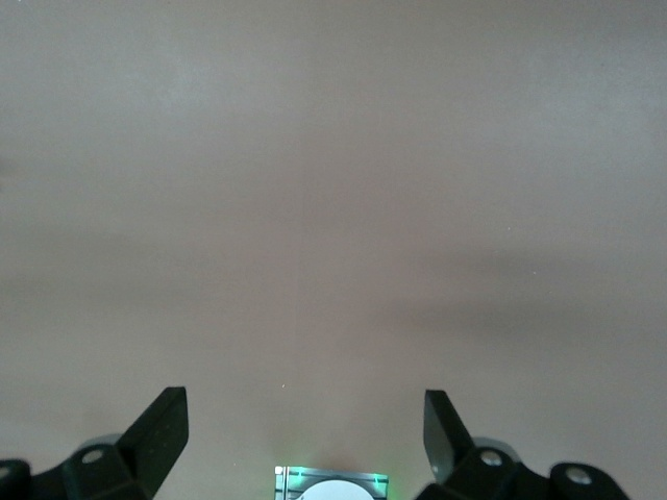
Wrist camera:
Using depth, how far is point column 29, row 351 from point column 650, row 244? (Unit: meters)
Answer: 0.971 meters
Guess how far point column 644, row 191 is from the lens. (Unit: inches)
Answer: 21.9 inches
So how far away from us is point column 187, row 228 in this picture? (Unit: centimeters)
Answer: 59.2 centimeters
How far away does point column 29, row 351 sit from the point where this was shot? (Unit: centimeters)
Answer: 65.1 centimeters
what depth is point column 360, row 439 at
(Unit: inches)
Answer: 26.4 inches
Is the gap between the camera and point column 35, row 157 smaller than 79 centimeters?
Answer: yes
